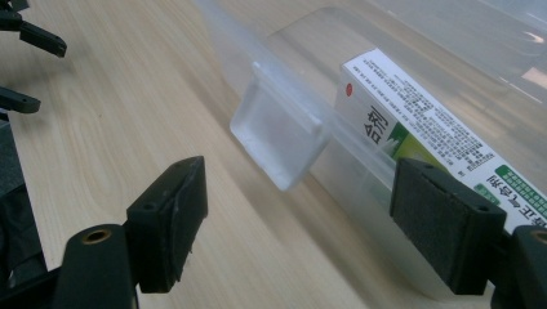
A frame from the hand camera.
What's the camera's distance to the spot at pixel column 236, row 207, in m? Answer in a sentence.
The distance from the camera to the spot at pixel column 236, row 207 is 0.23 m.
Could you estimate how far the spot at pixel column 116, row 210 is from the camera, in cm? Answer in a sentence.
The estimated depth of the spot at pixel column 116, row 210 from the camera is 24 cm.
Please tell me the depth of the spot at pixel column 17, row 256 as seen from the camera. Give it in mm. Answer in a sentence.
The spot at pixel column 17, row 256 is at a depth of 303 mm.
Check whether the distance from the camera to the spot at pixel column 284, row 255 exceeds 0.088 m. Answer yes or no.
Yes
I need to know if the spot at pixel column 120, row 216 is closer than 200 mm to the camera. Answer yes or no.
No
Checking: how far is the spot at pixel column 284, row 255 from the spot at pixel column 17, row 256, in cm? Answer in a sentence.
The Euclidean distance from the spot at pixel column 284, row 255 to the spot at pixel column 17, row 256 measures 30 cm.
